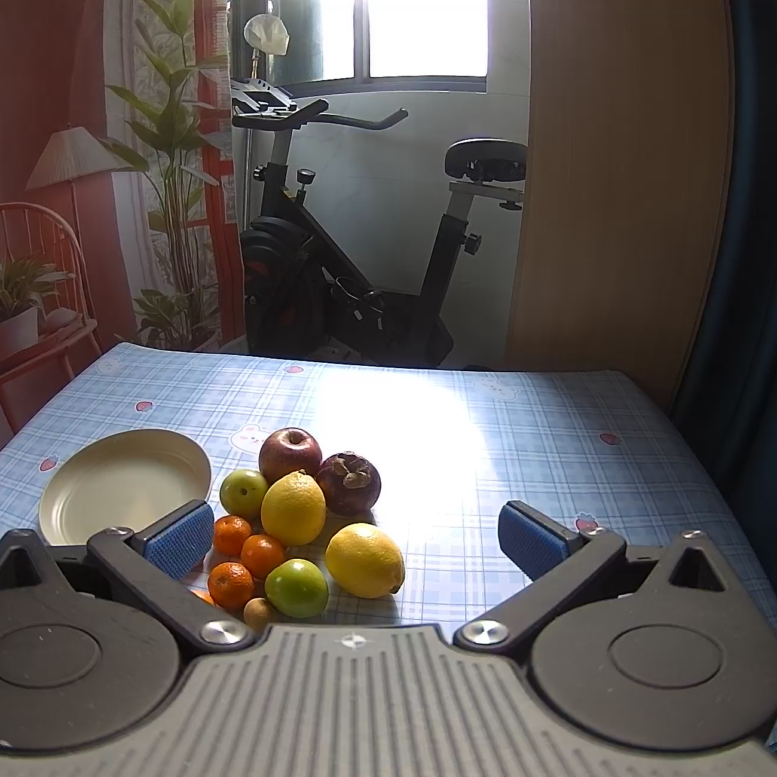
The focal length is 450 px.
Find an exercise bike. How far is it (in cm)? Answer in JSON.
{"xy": [317, 241], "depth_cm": 123.3}
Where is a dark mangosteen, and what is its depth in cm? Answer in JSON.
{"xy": [349, 483], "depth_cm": 37.7}
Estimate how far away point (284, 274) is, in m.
1.33
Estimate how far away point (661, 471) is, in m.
0.43
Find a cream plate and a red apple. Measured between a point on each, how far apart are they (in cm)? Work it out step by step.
Cream plate: pixel (118, 484), depth ≈ 43.1 cm
Red apple: pixel (290, 454), depth ≈ 40.4 cm
Gap in the image plane ≈ 20.1 cm
Depth gap = 43.1 - 40.4 = 2.7 cm
Total distance = √(gap in the image plane² + depth gap²) = √(20.1² + 2.7²) = 20.3 cm
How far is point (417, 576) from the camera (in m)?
0.35
